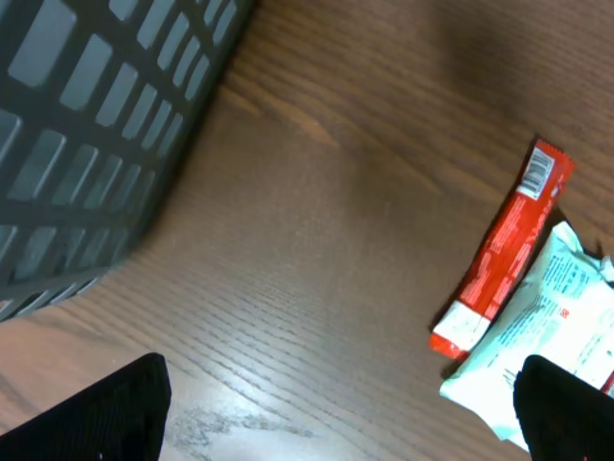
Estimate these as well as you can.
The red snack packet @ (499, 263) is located 20.3 cm from the end effector's fingertips.
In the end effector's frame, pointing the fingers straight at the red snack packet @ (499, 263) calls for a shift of 10.4 cm to the right and 6.5 cm down.
